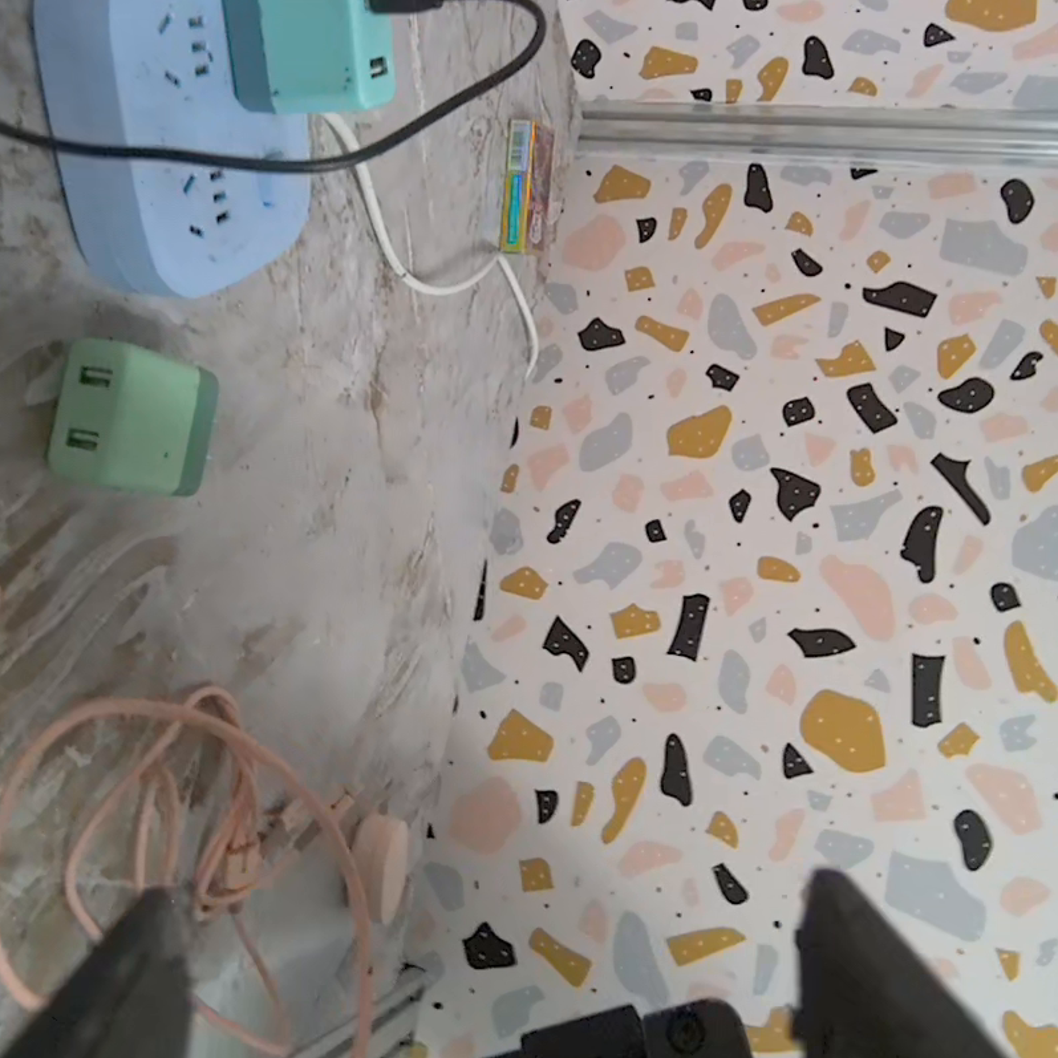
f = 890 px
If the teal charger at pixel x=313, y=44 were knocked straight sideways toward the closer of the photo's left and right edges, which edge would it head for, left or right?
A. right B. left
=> B.
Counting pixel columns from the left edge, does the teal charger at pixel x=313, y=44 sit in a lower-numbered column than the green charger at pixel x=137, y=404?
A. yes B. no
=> B.
